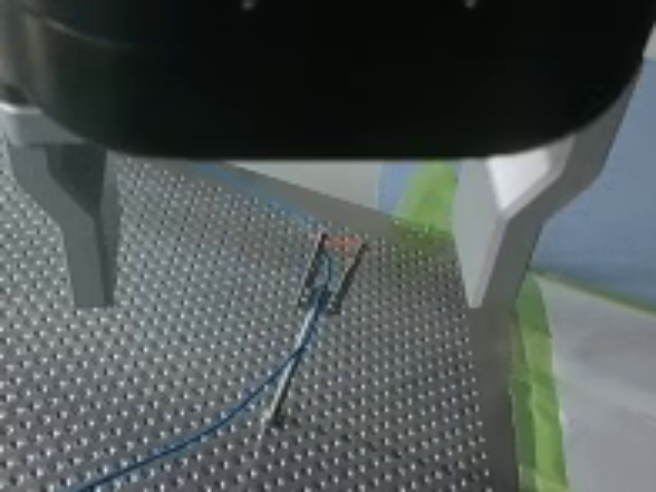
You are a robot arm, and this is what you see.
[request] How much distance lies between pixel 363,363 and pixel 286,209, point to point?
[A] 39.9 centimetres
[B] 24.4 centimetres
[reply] B
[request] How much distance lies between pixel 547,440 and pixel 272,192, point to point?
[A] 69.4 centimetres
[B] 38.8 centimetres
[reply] B
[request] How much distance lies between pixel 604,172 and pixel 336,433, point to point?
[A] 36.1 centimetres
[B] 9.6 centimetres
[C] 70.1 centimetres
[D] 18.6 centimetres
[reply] C
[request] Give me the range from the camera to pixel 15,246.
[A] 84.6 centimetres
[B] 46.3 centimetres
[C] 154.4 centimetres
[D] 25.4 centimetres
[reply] A
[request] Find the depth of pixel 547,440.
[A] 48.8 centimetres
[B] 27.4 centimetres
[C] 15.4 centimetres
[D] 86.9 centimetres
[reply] D
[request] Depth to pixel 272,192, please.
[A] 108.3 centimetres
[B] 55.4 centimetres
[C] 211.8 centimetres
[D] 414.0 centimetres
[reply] A
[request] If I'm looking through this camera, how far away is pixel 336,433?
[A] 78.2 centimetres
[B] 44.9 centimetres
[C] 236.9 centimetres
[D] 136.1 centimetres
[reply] A
